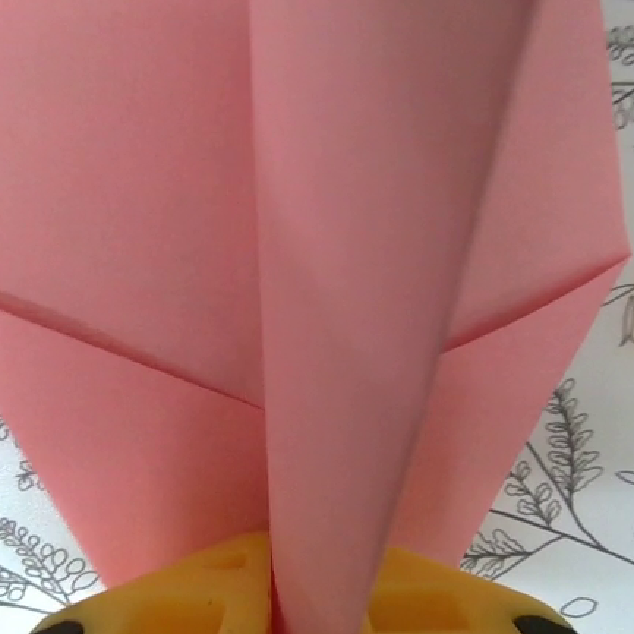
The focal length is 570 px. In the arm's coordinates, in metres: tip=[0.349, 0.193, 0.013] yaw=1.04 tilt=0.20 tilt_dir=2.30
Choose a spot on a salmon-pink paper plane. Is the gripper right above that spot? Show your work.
Salmon-pink paper plane: pixel (155, 189)
Going straight down, the gripper lands at: (295, 554)
Offset right in the image ≈ -0.018 m
Offset up in the image ≈ 0.058 m
Image right, in the arm's axes = (cos(yaw), sin(yaw)) = (cos(1.04), sin(1.04)) = (0.506, 0.862)
Image up, in the arm's axes = (-sin(yaw), cos(yaw)) = (-0.862, 0.506)
Move = offset right × image right + offset up × image up = -0.018 × (0.506, 0.862) + 0.058 × (-0.862, 0.506) = (-0.059, 0.014) m
Goal = tip + move = (0.349, 0.193) + (-0.059, 0.014) = (0.290, 0.207) m
Distance to move = √((-0.059)² + 0.014²) = 0.061 m
Lined up (within 0.02 m)? 0.061 ≥ 0.02, so no
